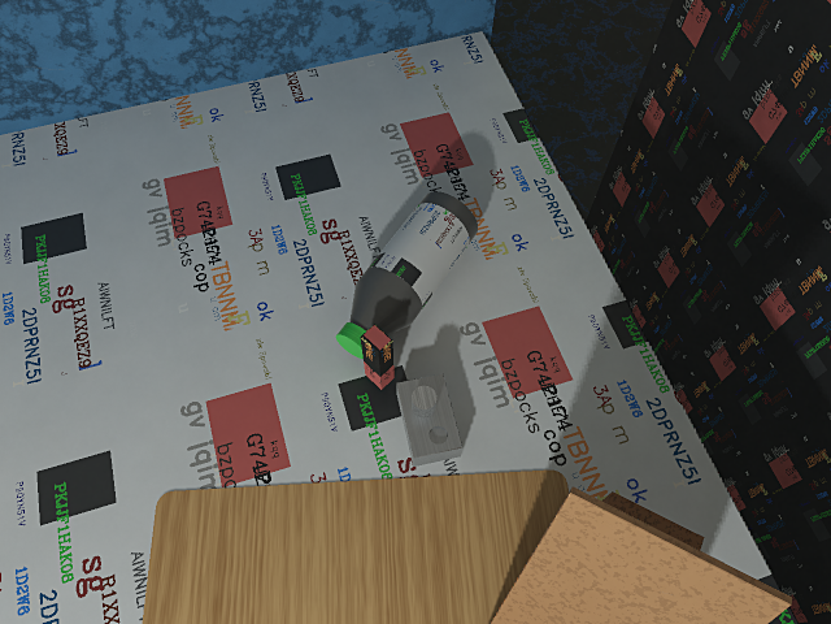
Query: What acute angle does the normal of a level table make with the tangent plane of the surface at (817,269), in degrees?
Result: 0
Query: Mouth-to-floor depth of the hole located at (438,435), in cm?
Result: 0.5
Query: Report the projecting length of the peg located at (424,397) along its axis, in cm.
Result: 1.9
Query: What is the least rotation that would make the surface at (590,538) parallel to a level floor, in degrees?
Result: 69
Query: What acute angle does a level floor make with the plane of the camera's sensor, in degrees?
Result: 28
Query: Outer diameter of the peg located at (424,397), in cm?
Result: 1.9
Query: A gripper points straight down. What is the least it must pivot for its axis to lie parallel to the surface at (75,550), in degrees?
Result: 90
